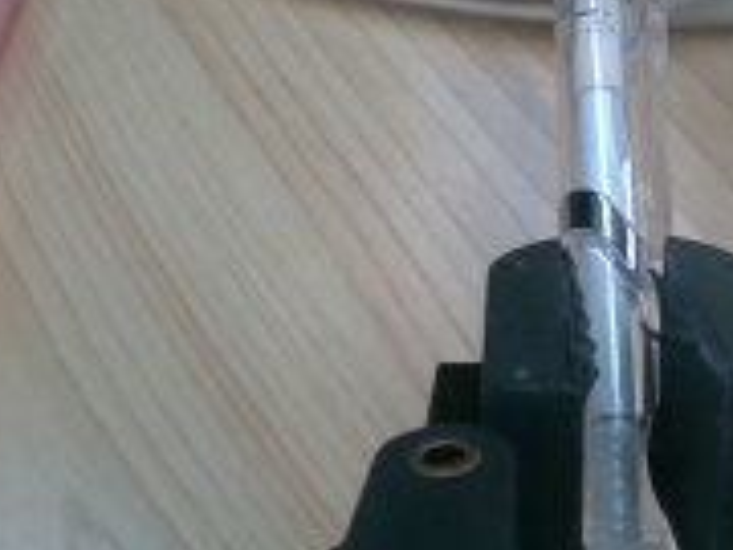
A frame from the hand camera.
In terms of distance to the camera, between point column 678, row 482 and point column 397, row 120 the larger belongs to point column 397, row 120.
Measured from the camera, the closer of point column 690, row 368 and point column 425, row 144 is point column 690, row 368.
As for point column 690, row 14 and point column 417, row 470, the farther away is point column 690, row 14.
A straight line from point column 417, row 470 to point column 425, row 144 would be 0.11 m long.
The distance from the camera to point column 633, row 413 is 0.09 m.
